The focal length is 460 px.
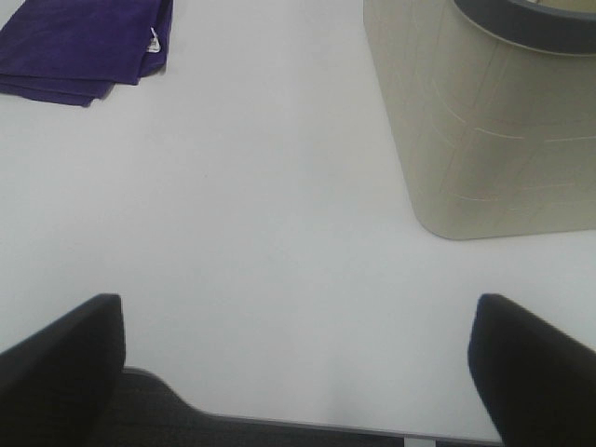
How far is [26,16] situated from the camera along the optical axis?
54.9cm

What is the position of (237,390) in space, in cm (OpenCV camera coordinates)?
(-4.1, 12.4, 31.8)

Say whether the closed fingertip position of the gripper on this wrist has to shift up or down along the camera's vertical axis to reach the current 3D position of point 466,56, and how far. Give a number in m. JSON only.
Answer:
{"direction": "up", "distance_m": 0.107}

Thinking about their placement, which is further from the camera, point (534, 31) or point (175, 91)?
point (175, 91)

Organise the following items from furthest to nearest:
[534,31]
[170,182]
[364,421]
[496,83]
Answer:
[170,182]
[364,421]
[496,83]
[534,31]

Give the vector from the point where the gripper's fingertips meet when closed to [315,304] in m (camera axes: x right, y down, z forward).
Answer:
(0.013, 0.041, 0.230)

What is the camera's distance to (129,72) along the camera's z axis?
19.35 inches

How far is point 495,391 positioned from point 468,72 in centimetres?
17.7

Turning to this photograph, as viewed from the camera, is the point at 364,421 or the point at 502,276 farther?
the point at 502,276

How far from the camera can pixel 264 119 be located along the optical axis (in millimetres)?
456

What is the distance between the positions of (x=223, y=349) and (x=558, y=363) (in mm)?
276

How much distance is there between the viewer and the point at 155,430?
1.001 ft

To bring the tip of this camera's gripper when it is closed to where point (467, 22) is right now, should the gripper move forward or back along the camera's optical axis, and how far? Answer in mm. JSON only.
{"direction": "forward", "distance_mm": 104}

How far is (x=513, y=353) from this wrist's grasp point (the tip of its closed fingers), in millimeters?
50

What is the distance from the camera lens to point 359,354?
329 millimetres

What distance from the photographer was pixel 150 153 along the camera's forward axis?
1.429ft

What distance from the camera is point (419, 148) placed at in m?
0.337

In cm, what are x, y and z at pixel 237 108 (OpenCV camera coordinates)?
(-6.0, -9.9, 46.5)

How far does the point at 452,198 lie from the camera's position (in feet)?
1.054

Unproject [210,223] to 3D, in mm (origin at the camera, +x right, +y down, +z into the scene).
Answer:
(-73, 13, 392)

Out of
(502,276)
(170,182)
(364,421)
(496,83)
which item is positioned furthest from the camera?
(170,182)

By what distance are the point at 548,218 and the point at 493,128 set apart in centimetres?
13.2

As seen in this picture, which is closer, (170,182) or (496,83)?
(496,83)

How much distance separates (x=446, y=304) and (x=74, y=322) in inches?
11.74

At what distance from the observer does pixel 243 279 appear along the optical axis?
1.189ft

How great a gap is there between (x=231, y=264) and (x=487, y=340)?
27.6cm

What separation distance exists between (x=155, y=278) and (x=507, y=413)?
0.999ft
